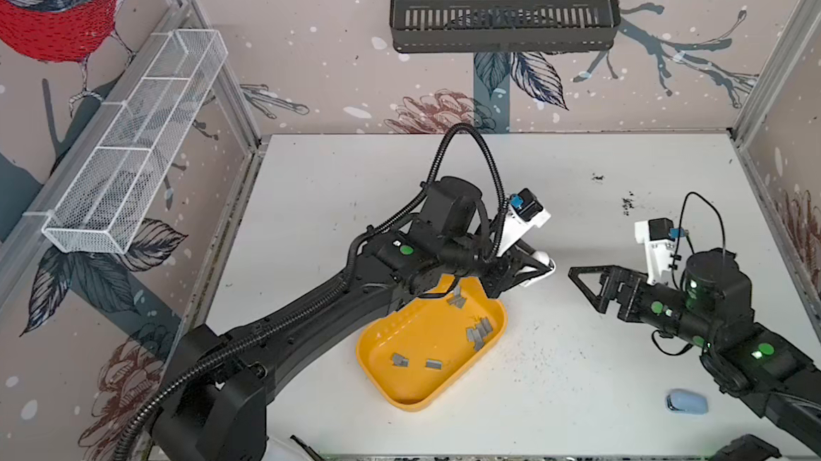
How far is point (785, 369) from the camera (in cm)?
56.1
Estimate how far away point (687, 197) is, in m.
0.65
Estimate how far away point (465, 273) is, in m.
0.68
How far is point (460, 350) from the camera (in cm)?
90.5
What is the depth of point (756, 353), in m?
0.57
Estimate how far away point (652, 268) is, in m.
0.69
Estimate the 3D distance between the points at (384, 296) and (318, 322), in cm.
8.0
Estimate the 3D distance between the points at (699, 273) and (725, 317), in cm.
5.5
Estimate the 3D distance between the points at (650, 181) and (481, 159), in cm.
60.7
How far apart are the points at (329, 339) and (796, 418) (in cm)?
47.9
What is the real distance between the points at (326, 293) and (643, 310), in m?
0.41
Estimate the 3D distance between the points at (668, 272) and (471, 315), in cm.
38.2
